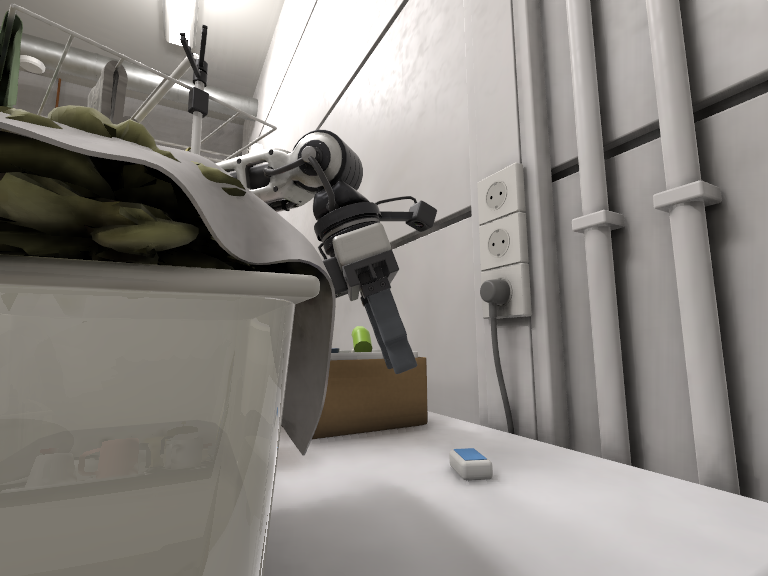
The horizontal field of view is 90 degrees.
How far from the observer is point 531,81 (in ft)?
1.77

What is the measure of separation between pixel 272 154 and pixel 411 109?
1.939 feet

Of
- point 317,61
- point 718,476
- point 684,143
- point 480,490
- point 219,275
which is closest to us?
point 219,275

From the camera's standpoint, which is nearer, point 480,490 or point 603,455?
point 480,490

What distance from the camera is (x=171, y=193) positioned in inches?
4.85

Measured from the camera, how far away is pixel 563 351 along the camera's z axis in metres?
0.51

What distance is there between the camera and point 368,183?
3.495 ft

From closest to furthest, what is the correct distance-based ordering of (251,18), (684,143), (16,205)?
(16,205) → (684,143) → (251,18)

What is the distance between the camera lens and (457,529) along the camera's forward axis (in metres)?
0.25

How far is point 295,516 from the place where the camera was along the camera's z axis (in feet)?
0.87

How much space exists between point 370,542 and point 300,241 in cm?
19.2

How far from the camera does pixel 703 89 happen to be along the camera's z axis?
1.264ft

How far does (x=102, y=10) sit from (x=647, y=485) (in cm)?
323.7

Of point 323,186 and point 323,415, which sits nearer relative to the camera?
point 323,186

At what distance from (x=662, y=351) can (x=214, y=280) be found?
1.479 ft

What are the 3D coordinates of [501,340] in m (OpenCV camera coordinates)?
(0.169, 0.075, 0.554)

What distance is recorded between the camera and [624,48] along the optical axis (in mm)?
458

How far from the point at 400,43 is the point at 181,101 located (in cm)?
231.0

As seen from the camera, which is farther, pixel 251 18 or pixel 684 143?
pixel 251 18

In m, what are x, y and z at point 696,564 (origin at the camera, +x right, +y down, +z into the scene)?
(0.167, 0.148, 0.206)

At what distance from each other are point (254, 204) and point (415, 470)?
0.993 ft

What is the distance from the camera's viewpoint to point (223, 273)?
0.12 m

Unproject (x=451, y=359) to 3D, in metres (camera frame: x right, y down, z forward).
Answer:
(0.124, 0.131, 0.706)
